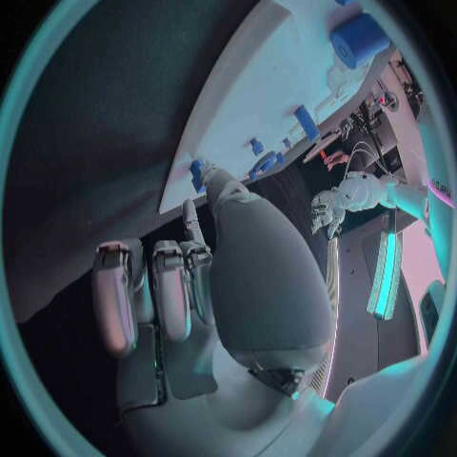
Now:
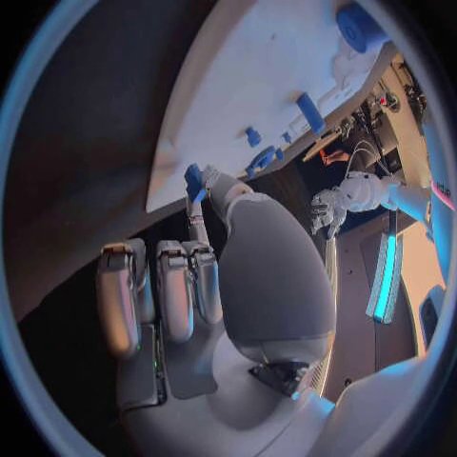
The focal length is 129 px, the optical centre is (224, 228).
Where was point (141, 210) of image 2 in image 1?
[154, 212]
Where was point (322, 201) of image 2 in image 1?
[321, 201]
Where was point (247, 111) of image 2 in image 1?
[251, 125]
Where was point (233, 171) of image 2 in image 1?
[237, 175]
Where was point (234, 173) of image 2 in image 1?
[238, 176]
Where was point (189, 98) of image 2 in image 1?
[207, 118]
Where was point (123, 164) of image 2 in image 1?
[144, 169]
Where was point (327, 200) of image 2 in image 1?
[326, 200]
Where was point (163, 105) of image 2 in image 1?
[183, 121]
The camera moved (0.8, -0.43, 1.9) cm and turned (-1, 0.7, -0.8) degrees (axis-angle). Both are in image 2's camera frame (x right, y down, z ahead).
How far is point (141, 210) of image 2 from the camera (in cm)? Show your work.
Match in image 1: (154, 212)
Lens distortion: too large to triangulate
Depth ≈ 16.4 cm
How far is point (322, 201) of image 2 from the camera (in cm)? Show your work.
Match in image 1: (321, 201)
Lens distortion: too large to triangulate
Depth ≈ 32.0 cm
